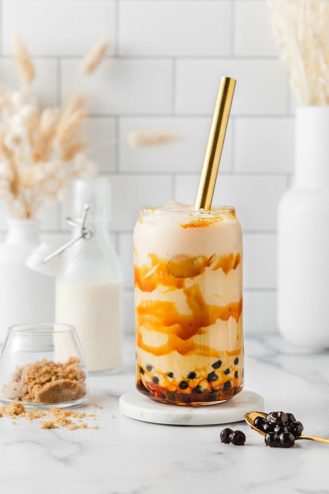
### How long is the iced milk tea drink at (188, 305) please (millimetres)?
133 mm.

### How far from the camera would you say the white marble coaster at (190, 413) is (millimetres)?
699 mm.

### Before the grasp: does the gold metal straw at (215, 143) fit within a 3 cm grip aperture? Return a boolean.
True

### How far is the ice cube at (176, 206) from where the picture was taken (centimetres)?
71.5 cm.

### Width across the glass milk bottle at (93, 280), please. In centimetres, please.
5.4 cm.

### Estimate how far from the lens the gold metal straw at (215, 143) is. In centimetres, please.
70.0 cm.

